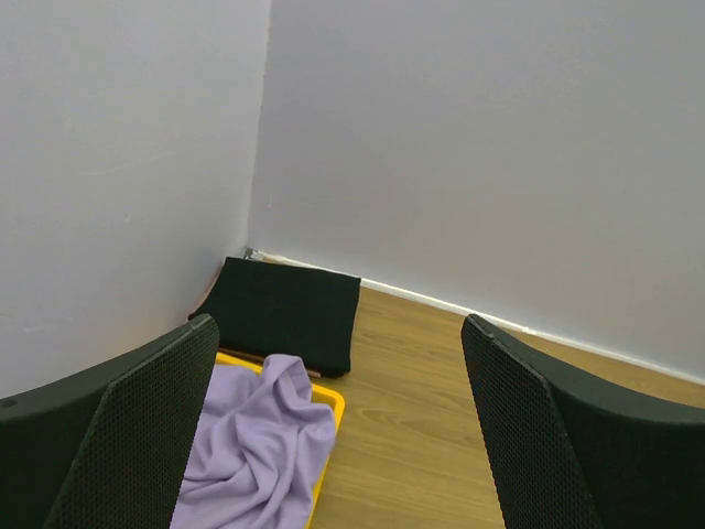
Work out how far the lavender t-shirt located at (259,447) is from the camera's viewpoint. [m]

about 0.404 m

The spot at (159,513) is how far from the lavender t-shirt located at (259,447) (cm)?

about 31.9 cm

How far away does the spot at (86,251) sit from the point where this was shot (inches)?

about 15.4 in

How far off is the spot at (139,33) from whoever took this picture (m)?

about 0.378 m

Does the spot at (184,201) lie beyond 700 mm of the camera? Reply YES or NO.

NO

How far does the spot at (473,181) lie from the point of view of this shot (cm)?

about 77.7 cm

